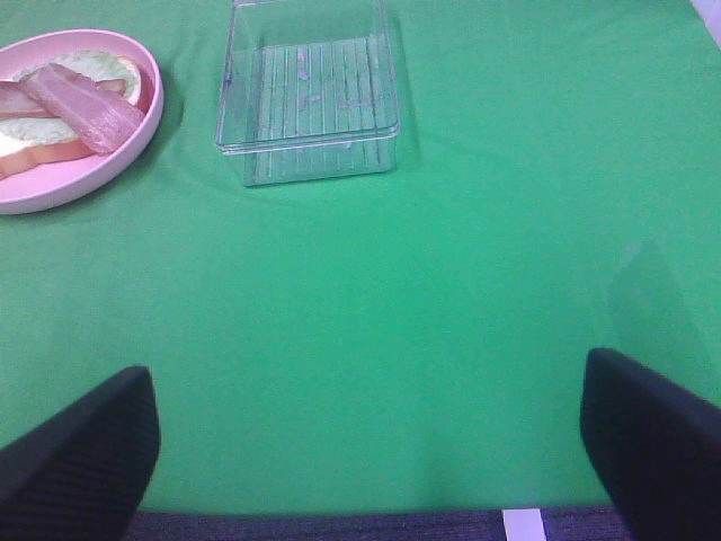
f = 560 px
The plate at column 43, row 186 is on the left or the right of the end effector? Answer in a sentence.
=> For alignment with the plate at column 43, row 186, the direction of travel is left.
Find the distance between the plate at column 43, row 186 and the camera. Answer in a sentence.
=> The depth of the plate at column 43, row 186 is 17.6 in.
